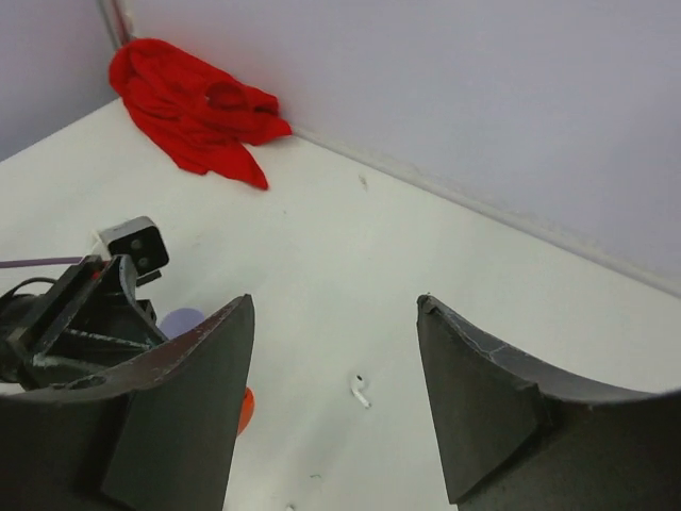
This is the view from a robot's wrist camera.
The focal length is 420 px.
In the gripper's forward direction, the gap from the tips to the whitish earbud near (358, 383) measures 7.7 cm.
The left/right gap between the gripper fingers and the whitish earbud near (358, 383) measures 1.9 cm right.
